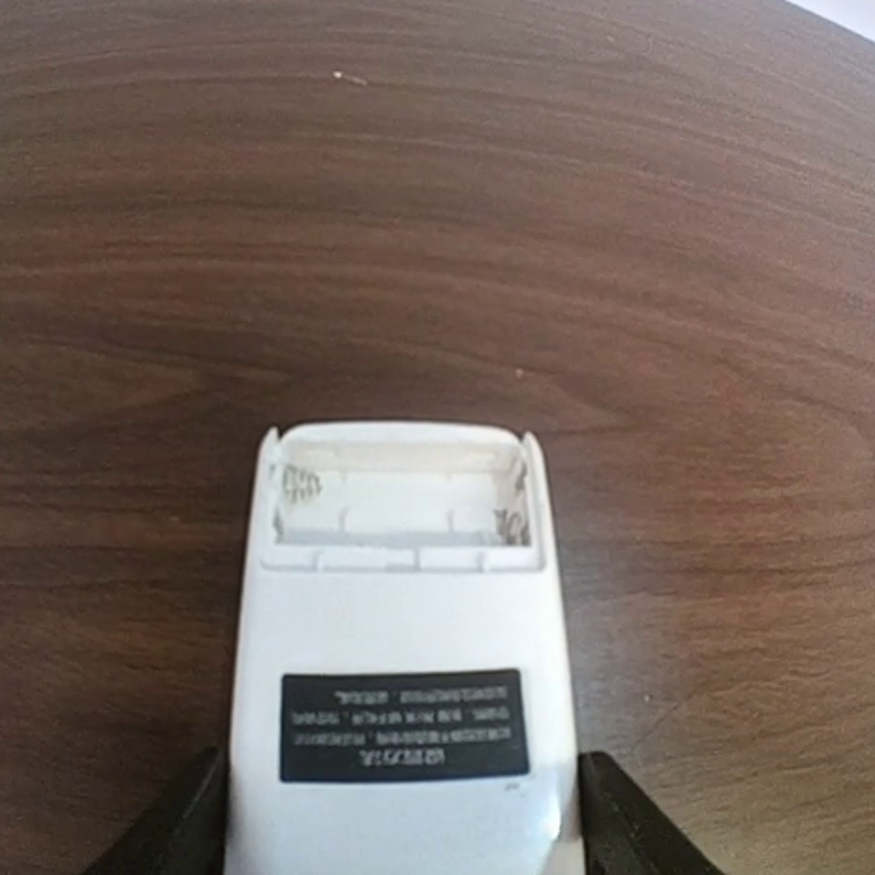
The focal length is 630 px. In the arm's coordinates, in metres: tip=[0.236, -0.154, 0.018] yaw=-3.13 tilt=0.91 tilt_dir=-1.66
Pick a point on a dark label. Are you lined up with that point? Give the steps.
Dark label: pixel (355, 729)
Where the gripper would land if it went straight down: (405, 785)
Error right in the picture ≈ -0.009 m
Error up in the picture ≈ 0.008 m
Picture right, in the arm's axes = (cos(yaw), sin(yaw)) = (cos(-3.13), sin(-3.13)) = (-1.000, -0.012)
Picture up, in the arm's axes = (-sin(yaw), cos(yaw)) = (0.012, -1.000)
Move = error right × picture right + error up × picture up = -0.009 × (-1.000, -0.012) + 0.008 × (0.012, -1.000) = (0.009, -0.008) m
New position = tip + move = (0.236, -0.154) + (0.009, -0.008) = (0.245, -0.162) m
Length of the move = √(0.009² + (-0.008)²) = 0.012 m
Lined up (within 0.02 m)? 0.012 < 0.02, so yes
